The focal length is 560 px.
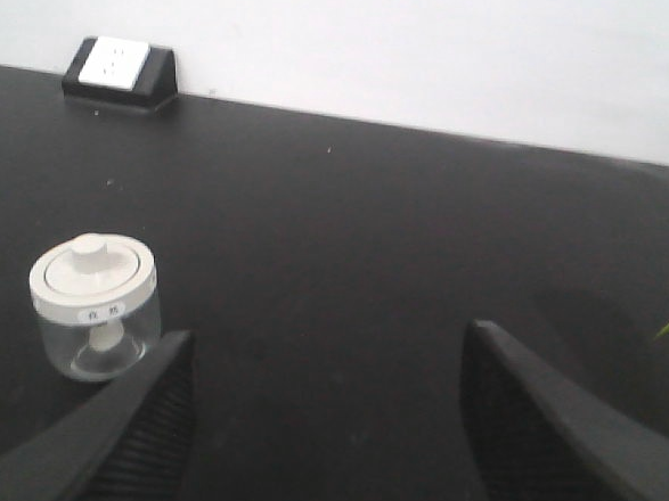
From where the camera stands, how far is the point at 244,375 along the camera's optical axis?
17.14 inches

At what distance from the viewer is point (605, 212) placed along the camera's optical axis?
0.698 metres

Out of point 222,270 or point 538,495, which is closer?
point 538,495

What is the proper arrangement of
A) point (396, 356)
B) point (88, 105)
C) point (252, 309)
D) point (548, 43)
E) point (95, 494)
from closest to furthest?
point (95, 494) → point (396, 356) → point (252, 309) → point (548, 43) → point (88, 105)

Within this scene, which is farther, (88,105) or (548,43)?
(88,105)

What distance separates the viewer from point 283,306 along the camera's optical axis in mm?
503

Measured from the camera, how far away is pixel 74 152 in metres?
0.709

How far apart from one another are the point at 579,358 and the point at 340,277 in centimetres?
21.9

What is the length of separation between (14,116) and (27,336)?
46.5 cm

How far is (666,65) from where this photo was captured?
2.477ft

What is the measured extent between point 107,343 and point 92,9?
26.67 inches

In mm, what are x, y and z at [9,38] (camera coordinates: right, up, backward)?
(-537, 352, -917)

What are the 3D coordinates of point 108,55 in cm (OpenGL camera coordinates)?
(-34.4, 29.8, -84.8)

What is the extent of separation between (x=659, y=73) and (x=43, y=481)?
88.1cm

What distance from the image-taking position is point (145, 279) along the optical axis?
0.391m

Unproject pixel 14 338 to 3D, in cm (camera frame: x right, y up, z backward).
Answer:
(-25.2, -6.9, -44.7)

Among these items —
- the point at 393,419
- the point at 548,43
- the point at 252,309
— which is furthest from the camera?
the point at 548,43

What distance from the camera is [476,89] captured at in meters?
0.815

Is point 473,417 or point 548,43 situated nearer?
point 473,417

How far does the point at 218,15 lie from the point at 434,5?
0.316 meters

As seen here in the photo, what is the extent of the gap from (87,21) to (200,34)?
0.188 m

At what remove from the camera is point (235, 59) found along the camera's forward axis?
0.858m

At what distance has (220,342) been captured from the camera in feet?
1.514
